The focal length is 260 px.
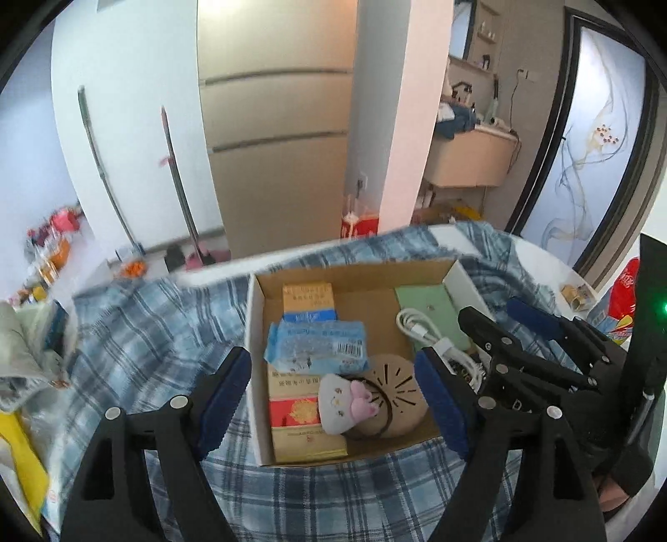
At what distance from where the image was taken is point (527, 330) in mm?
259

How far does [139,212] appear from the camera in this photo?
3.811 ft

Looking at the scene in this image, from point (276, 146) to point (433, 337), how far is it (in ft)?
2.699

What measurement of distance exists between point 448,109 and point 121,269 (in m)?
2.100

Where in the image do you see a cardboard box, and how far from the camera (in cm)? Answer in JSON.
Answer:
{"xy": [252, 334], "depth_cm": 21.6}

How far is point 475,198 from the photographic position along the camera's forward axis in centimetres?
194.5

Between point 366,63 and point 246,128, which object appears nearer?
point 246,128

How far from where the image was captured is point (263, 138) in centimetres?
76.5

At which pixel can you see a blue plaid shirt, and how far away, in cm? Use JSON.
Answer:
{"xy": [138, 346], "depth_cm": 20.5}

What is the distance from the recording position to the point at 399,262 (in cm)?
28.4

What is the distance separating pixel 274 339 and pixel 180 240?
61.75 inches

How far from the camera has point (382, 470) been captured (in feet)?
0.568

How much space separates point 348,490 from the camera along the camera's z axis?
158 mm

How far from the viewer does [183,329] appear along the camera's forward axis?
25.1cm

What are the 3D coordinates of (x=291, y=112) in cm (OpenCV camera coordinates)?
(-14.4, -57.5, 72.8)

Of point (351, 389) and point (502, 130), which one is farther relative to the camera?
point (502, 130)

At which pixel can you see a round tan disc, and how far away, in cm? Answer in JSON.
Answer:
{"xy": [396, 392], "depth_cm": 20.9}

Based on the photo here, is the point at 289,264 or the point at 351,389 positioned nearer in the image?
the point at 351,389

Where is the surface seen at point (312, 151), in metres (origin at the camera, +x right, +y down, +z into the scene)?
(-0.076, -0.482, 0.861)

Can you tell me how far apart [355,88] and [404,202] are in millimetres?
722

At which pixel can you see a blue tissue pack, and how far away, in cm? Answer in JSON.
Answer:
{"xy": [319, 348], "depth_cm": 19.6}
